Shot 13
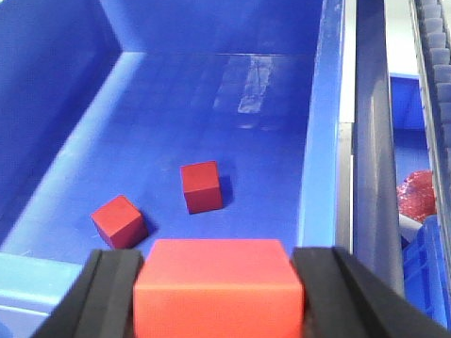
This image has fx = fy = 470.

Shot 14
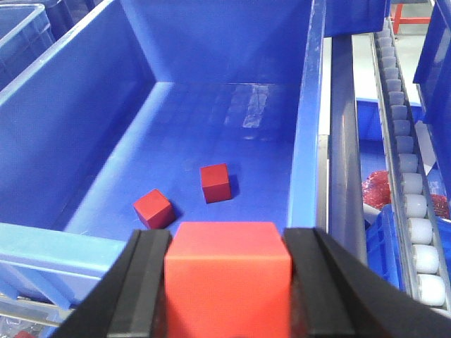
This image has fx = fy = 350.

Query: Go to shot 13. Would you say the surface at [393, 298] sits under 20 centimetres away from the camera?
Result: Yep
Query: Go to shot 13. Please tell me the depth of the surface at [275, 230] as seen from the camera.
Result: 44.4 centimetres
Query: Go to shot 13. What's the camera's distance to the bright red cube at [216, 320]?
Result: 9.3 centimetres
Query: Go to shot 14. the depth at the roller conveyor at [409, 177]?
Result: 47.5 centimetres
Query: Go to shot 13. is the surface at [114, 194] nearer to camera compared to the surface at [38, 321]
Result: Nope
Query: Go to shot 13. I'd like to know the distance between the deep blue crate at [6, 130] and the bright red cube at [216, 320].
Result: 45.4 centimetres
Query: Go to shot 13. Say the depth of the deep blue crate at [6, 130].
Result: 48.1 centimetres
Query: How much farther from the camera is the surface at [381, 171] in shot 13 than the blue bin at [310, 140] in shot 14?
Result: 18.6 centimetres
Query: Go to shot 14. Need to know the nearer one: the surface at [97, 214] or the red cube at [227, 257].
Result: The red cube at [227, 257]
